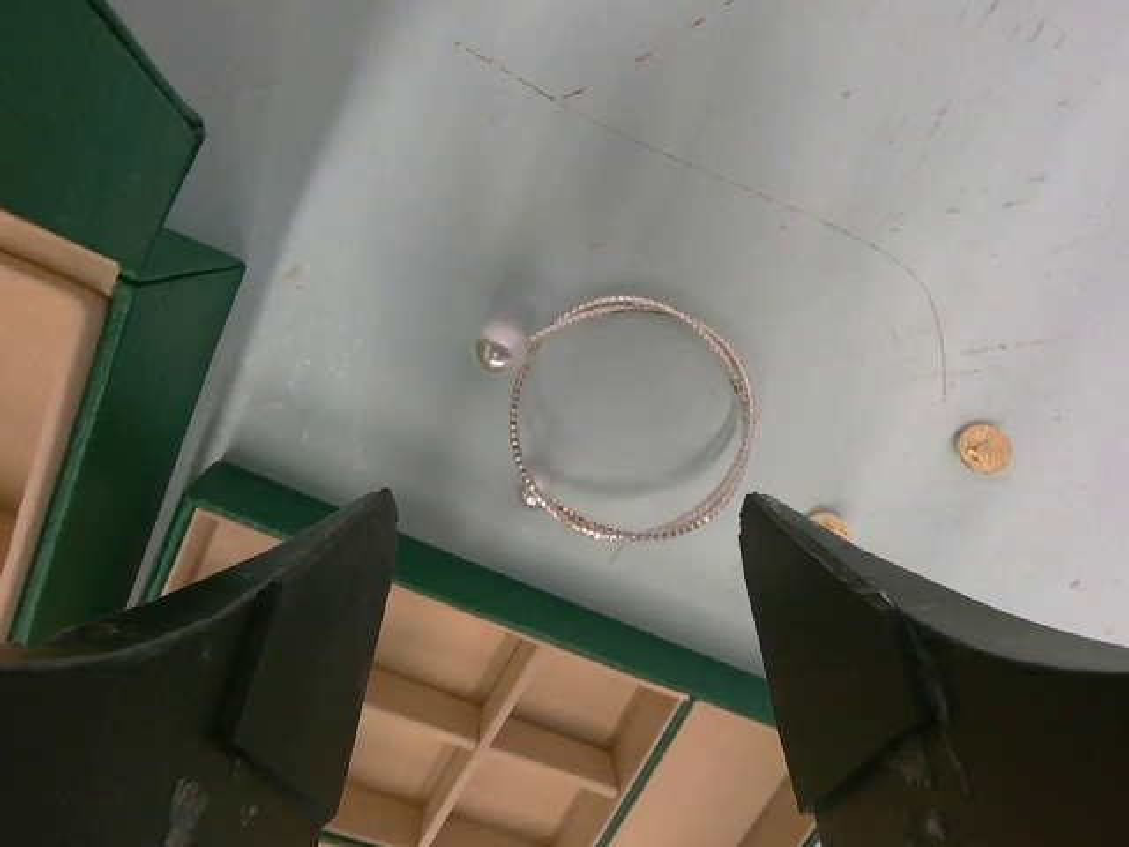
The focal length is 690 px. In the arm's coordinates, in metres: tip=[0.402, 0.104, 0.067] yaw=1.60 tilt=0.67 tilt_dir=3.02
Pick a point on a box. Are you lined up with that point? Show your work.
Box: at (526, 722)
Where the gripper would land, going straight down: (542, 428)
Gap right in the image ≈ -0.006 m
Gap up in the image ≈ -0.094 m
Image right, in the arm's axes = (cos(yaw), sin(yaw)) = (cos(1.60), sin(1.60)) = (-0.029, 1.000)
Image up, in the arm's axes = (-sin(yaw), cos(yaw)) = (-1.000, -0.029)
Move = gap right × image right + gap up × image up = -0.006 × (-0.029, 1.000) + (-0.094) × (-1.000, -0.029) = (0.094, -0.003) m
Goal = tip + move = (0.402, 0.104) + (0.094, -0.003) = (0.496, 0.101) m
Distance to move = √(0.094² + (-0.003)²) = 0.094 m
Lined up (within 0.02 m)? 0.094 ≥ 0.02, so no
